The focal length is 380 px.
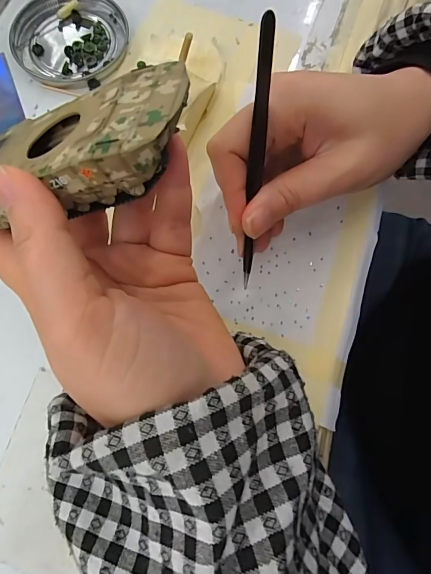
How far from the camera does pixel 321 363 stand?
21.7 cm

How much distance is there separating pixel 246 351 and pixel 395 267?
1.025 ft

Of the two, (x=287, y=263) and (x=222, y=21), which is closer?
(x=287, y=263)

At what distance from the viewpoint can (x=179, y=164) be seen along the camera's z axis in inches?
5.76

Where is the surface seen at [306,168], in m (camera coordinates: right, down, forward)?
(0.044, -0.058, 0.185)

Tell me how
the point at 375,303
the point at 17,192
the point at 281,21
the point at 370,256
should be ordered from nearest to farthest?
the point at 17,192 < the point at 370,256 < the point at 281,21 < the point at 375,303

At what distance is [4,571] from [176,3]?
1.187 feet

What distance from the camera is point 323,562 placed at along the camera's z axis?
0.474 ft

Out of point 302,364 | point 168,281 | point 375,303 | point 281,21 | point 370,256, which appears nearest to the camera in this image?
point 168,281

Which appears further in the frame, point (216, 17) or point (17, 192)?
point (216, 17)

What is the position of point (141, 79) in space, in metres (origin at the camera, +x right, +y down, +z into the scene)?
(-0.026, -0.072, 0.124)

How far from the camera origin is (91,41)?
246 millimetres

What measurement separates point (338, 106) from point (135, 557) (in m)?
0.19

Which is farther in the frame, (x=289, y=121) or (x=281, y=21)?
(x=281, y=21)

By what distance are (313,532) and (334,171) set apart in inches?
5.70

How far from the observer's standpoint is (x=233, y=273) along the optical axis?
225 mm

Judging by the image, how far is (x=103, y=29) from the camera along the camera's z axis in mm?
250

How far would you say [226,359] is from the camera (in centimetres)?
15.0

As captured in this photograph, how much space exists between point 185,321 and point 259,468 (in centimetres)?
5.8

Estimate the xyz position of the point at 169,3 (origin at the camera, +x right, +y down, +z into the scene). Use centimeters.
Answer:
(-3.4, -21.0, 26.2)

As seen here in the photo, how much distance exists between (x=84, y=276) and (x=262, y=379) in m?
0.06

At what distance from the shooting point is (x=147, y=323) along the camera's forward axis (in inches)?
4.59

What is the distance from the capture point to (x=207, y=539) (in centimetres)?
10.5
